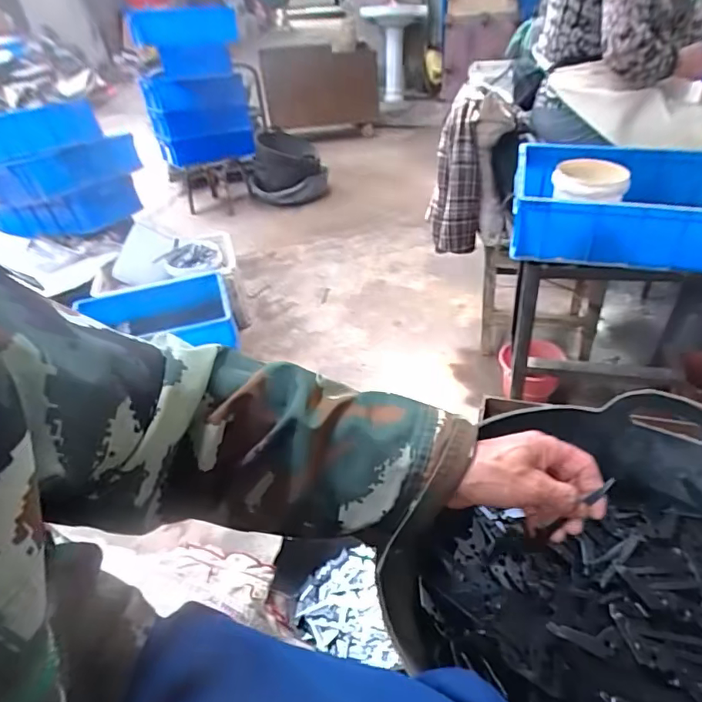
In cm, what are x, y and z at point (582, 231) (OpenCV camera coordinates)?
(51.2, -25.9, 109.1)

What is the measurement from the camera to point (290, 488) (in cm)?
38.7

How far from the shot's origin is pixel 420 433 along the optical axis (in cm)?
38.5

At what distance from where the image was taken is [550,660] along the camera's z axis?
0.394m

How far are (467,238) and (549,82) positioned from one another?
0.471 m

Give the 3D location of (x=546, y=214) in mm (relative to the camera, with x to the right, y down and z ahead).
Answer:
(435, -296, 1103)

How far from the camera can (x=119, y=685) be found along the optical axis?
1.052 ft

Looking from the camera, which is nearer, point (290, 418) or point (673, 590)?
point (290, 418)

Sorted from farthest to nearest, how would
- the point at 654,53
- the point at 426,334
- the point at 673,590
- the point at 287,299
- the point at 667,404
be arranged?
the point at 287,299 > the point at 426,334 > the point at 654,53 > the point at 667,404 > the point at 673,590

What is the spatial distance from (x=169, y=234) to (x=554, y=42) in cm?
186.1

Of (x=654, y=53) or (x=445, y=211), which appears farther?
(x=445, y=211)

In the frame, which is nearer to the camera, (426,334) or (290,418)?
(290,418)

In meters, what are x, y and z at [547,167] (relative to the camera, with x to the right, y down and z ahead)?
(0.502, -0.457, 1.277)

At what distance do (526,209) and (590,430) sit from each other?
71.1 centimetres

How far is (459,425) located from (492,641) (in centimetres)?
20.8

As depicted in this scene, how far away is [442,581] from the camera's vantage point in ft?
1.537

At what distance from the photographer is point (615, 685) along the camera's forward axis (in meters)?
0.376

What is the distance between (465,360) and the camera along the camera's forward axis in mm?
2039

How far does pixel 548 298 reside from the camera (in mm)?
2273

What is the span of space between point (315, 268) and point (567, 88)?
1.775 m

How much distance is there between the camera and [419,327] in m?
2.351

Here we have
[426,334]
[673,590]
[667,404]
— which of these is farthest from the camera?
[426,334]

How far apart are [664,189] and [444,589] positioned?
116.5 cm
